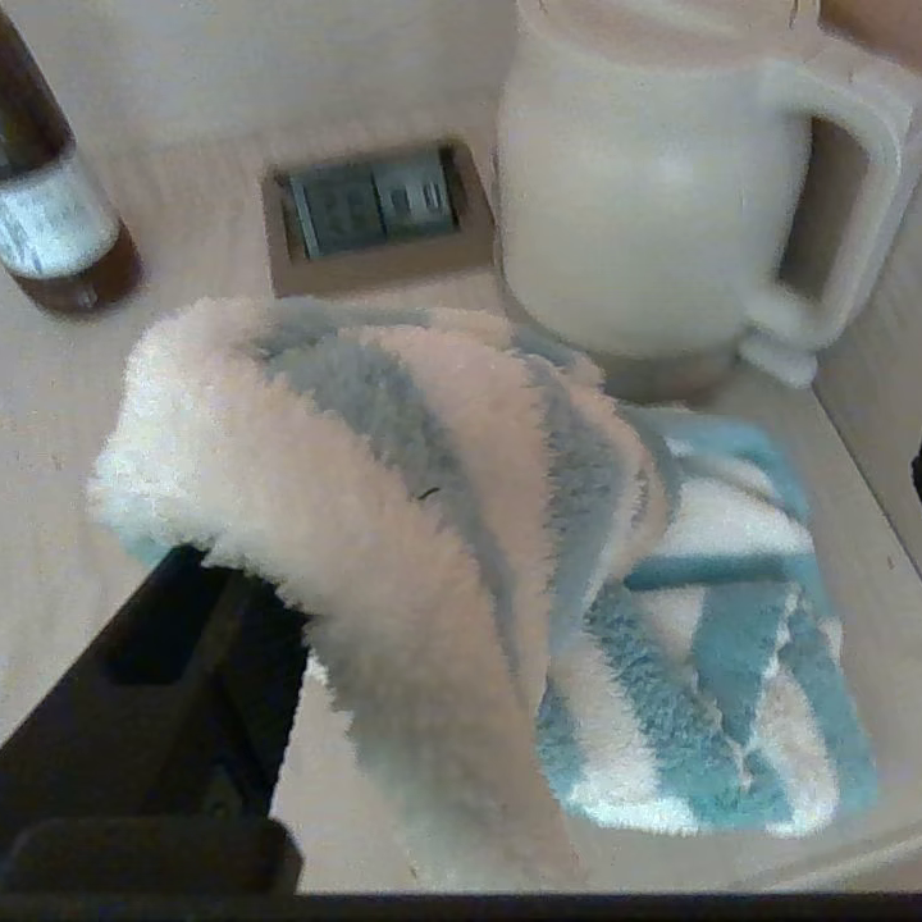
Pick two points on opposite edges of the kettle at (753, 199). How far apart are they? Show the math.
Actual size ≈ 17.5 cm
Edge pixels: (497, 199), (907, 199)
Size in the image = 907 - 497 = 410 px
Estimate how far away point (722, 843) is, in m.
0.32
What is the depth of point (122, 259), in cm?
46.8
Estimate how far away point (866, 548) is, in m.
0.39
